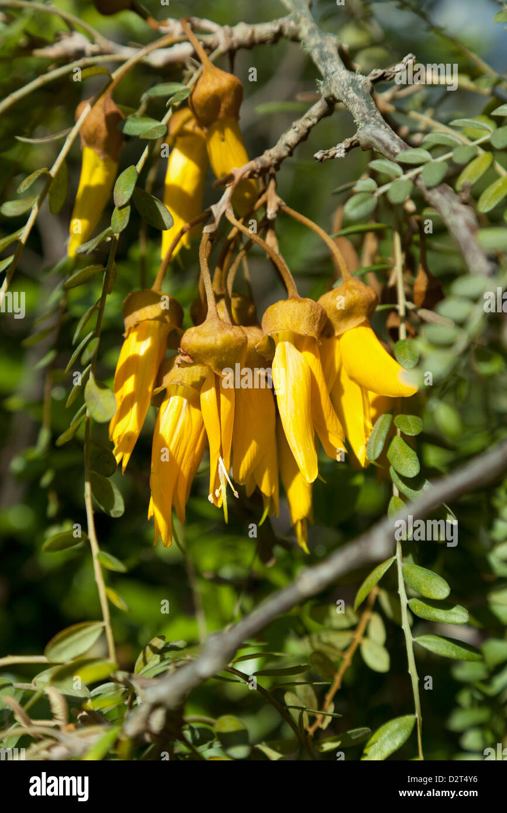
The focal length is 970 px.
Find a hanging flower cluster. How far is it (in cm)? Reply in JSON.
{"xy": [228, 337], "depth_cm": 19.6}
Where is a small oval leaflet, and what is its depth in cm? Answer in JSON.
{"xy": [448, 647], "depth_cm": 20.1}
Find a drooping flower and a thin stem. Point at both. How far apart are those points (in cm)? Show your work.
Drooping flower: pixel (214, 393), depth ≈ 20.0 cm
Thin stem: pixel (88, 475), depth ≈ 20.8 cm
Offset across the image ≈ 3.2 cm
Depth offset = 20.8 - 20.0 = 0.8 cm
Total distance = √(offset across the image² + depth offset²) = √(3.2² + 0.8²) = 3.3 cm
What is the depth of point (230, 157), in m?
0.22
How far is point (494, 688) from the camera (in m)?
0.24
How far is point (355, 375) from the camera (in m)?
0.20
